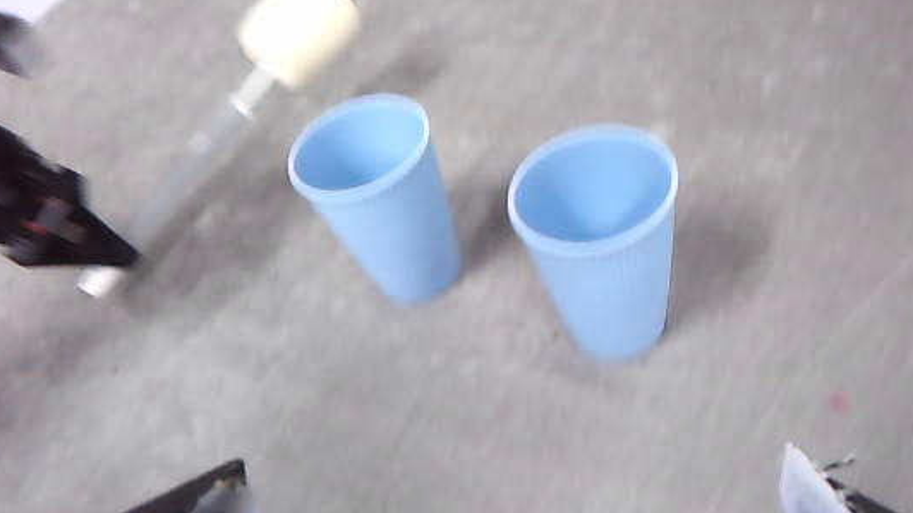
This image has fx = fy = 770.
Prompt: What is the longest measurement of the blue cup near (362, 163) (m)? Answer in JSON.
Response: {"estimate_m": 0.122}

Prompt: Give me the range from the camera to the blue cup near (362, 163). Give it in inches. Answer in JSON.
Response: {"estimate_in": 18.3}

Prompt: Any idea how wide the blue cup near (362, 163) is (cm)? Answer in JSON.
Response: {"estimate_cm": 7.1}

